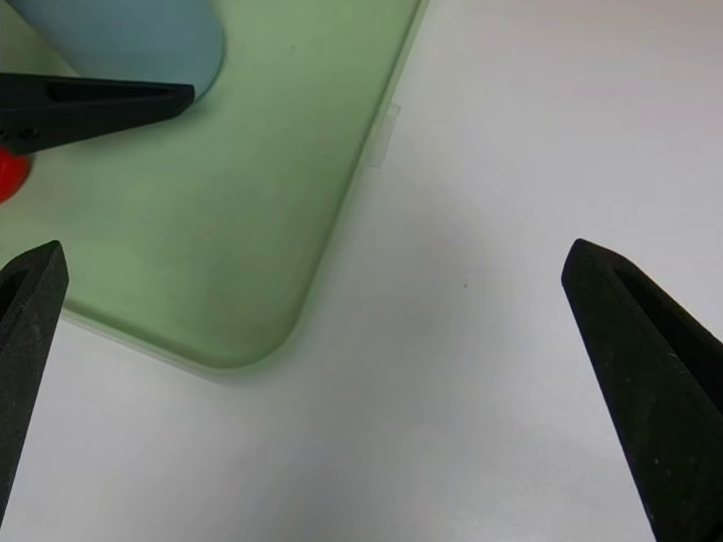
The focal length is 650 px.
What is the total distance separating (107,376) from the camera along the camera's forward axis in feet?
0.918

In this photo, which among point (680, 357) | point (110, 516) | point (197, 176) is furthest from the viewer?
point (197, 176)

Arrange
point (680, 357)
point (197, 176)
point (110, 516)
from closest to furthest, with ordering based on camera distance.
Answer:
point (680, 357), point (110, 516), point (197, 176)

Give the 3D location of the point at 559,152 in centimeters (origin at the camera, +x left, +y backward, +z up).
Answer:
(-8.1, -29.1, 4.9)

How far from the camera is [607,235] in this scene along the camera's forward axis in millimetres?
280

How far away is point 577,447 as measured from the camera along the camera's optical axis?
260mm

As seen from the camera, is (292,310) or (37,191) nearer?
(292,310)

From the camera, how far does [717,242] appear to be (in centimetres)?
27.6

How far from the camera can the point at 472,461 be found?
0.858 ft

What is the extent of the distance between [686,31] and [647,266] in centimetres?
10.4

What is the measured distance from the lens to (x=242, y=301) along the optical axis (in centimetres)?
28.3

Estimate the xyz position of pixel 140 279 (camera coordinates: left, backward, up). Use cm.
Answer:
(10.2, -28.8, -0.4)

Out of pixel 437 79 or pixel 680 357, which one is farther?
pixel 437 79

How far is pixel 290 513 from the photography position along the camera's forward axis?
0.855 ft

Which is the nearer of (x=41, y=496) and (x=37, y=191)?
(x=41, y=496)

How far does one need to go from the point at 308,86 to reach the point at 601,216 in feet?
0.454

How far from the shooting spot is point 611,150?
0.289 meters

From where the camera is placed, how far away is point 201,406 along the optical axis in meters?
0.274

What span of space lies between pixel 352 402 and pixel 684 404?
192 mm

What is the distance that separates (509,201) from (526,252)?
23 mm

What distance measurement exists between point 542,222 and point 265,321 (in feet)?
0.399

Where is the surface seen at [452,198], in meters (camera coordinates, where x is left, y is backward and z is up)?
(-0.037, -0.289, 0.031)

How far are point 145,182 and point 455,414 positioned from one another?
17.4 cm
